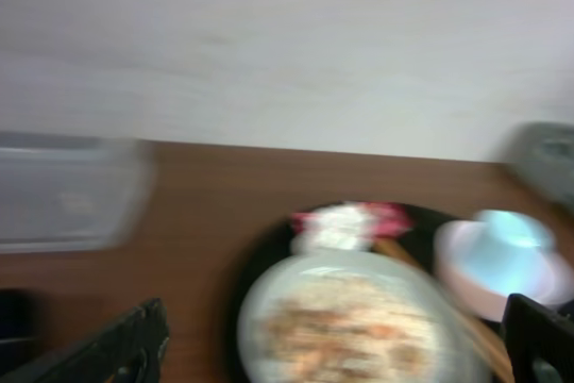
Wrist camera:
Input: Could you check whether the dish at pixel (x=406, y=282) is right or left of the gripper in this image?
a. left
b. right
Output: b.
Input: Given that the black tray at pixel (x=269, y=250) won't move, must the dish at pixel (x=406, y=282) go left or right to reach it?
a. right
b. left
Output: b.
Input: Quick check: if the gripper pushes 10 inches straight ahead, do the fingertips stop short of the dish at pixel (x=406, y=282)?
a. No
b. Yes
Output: a.
